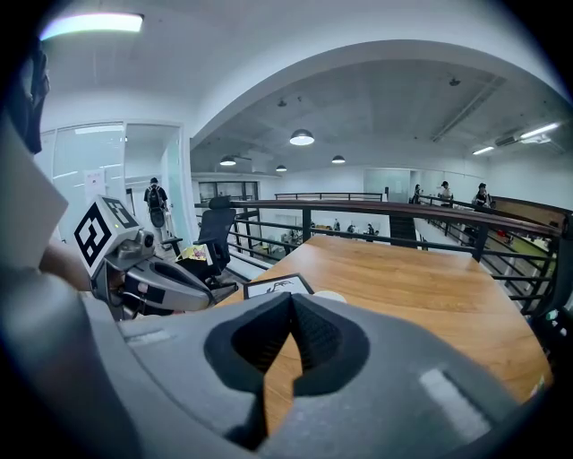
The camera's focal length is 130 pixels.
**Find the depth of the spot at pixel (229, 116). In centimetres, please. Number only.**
145

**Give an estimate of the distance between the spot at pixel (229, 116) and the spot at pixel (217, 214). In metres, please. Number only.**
1.35

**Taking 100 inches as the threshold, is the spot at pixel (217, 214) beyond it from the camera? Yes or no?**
No.

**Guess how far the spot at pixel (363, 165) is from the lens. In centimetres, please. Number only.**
478

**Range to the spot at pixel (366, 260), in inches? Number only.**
22

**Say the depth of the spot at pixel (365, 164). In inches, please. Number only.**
187

